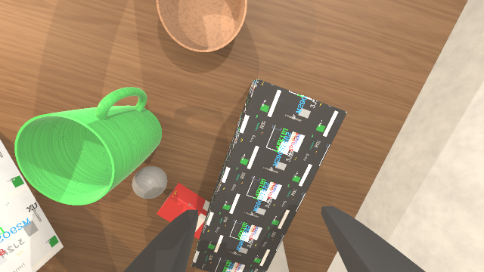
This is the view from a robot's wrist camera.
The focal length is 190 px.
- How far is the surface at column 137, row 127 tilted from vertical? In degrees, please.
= 3
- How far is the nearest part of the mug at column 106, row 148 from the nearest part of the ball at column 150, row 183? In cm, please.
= 1.3
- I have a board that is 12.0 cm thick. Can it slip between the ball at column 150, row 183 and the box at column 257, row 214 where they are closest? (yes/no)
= No
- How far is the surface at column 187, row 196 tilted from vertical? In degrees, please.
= 0
